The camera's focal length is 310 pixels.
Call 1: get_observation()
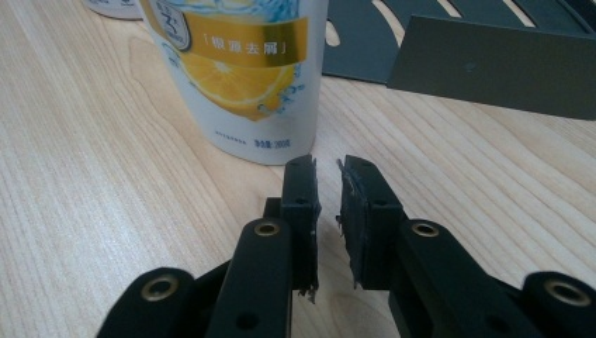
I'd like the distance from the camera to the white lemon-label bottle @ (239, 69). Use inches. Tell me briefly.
3.4 in, roughly.
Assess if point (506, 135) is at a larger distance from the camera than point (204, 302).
yep
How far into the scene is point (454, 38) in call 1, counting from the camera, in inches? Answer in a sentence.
Its depth is about 5.0 in.
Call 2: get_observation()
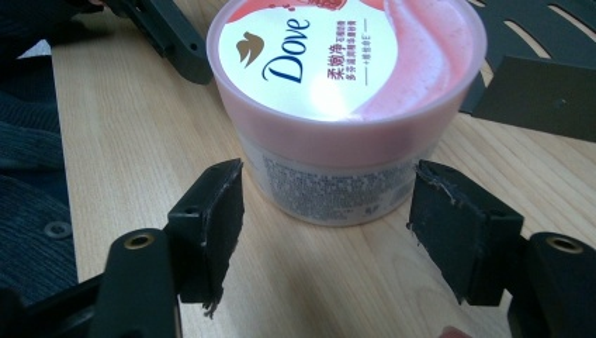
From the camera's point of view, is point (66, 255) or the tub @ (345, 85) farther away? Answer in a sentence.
The more distant is point (66, 255).
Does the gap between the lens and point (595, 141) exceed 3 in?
yep
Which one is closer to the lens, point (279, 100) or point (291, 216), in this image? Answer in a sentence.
Point (279, 100) is nearer the lens.
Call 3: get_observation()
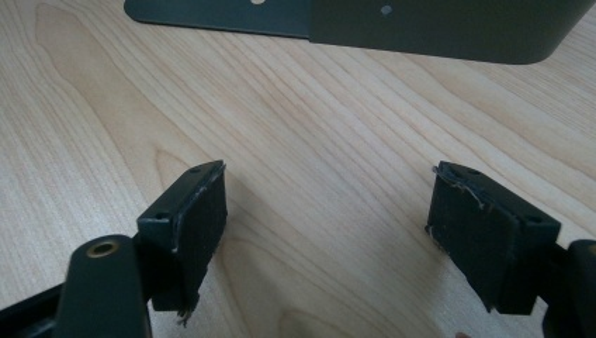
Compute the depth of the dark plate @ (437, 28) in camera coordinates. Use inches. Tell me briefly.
5.3 in, roughly.
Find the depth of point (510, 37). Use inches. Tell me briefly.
5.3 in, roughly.
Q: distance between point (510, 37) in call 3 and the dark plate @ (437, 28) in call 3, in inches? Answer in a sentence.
It's about 1.3 in.
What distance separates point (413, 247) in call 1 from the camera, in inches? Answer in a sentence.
It's about 2.5 in away.
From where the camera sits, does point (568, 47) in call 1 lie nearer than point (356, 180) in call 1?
nope
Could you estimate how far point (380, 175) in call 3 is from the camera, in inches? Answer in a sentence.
I'd say 4.5 in.
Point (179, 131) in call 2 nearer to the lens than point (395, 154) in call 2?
nope
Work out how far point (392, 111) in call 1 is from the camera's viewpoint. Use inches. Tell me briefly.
Roughly 5.9 in from the viewpoint.
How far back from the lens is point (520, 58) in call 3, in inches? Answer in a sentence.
Point (520, 58) in call 3 sits about 5.5 in away.
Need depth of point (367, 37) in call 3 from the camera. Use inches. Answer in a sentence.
Its depth is about 5.6 in.
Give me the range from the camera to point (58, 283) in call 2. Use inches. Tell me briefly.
About 5.7 in.
